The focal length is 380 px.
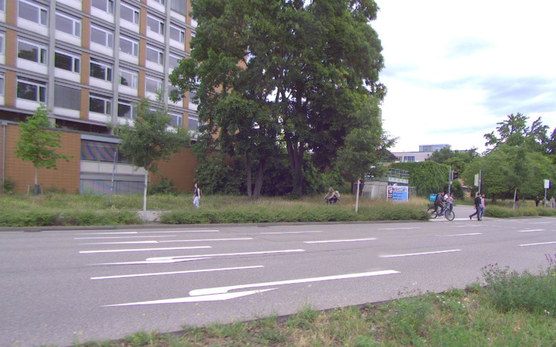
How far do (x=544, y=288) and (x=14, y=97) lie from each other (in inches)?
1685

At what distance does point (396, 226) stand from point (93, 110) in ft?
119

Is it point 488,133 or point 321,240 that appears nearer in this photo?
point 321,240

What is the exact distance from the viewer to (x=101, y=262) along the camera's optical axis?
23.1ft

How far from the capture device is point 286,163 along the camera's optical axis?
1507 inches

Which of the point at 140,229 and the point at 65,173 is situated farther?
the point at 65,173

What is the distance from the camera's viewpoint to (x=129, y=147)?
48.0 feet

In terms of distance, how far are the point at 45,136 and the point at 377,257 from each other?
20.3 m

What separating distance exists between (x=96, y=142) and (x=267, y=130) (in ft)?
45.2

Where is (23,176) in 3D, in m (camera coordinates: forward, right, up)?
(25.57, -17.16, -0.18)

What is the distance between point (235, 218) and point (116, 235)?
6084 millimetres

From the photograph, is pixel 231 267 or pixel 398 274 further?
pixel 231 267

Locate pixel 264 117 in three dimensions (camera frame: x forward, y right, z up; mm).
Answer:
(22676, -800, 3137)

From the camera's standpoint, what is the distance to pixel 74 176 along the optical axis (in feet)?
92.1

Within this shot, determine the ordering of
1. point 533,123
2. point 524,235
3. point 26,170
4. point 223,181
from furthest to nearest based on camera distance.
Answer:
point 533,123, point 223,181, point 26,170, point 524,235

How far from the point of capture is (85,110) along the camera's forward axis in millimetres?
41107

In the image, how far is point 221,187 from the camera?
35.6 m

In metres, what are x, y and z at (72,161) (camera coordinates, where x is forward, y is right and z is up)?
(27.97, -15.08, 0.87)

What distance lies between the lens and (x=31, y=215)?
44.1 ft

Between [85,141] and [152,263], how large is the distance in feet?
82.4

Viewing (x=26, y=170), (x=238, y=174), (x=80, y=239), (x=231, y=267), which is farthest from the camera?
(x=238, y=174)

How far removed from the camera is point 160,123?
15157 mm

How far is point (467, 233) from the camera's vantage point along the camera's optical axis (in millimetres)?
14822
